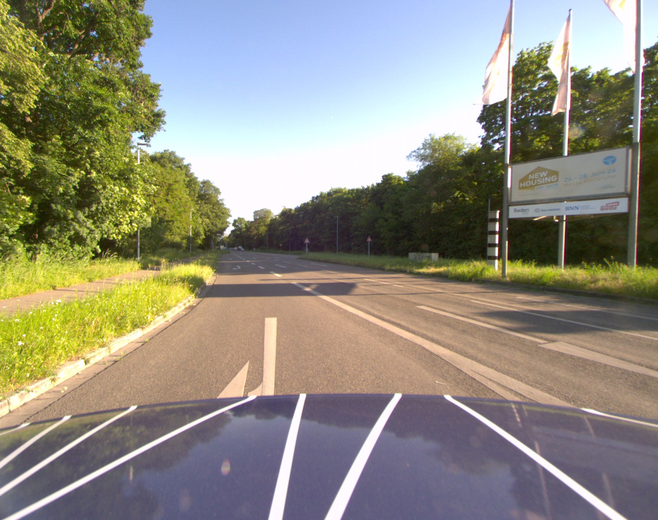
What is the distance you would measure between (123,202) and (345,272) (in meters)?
13.1

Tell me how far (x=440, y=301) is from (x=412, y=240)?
1493 inches

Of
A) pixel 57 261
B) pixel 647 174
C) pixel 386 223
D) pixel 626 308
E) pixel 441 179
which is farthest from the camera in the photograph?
pixel 386 223

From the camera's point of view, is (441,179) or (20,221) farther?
(441,179)

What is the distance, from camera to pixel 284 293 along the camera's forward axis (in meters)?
10.4

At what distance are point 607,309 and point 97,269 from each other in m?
19.5

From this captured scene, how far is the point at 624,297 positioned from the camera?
26.9ft

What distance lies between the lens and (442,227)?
1442 inches

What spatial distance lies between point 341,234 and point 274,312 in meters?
59.4

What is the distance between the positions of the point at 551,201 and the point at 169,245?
43649 mm

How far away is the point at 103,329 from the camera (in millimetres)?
4326

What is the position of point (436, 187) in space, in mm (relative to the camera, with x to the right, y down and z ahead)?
(13438, -9161, 36781)

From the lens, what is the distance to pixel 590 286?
30.6 ft

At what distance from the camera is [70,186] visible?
11941 mm

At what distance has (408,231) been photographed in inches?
1698

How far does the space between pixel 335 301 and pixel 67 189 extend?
1304 cm

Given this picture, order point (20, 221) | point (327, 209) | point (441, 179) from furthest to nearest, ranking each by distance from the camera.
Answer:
point (327, 209) > point (441, 179) > point (20, 221)

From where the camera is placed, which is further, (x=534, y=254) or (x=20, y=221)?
(x=534, y=254)

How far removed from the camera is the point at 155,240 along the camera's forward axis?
2349 centimetres

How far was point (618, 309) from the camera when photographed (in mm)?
7994

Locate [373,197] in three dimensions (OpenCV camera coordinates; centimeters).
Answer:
(930, -1362, 6177)

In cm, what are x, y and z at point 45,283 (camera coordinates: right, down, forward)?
(-1019, 84, 924)

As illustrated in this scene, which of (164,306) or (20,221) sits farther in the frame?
(20,221)
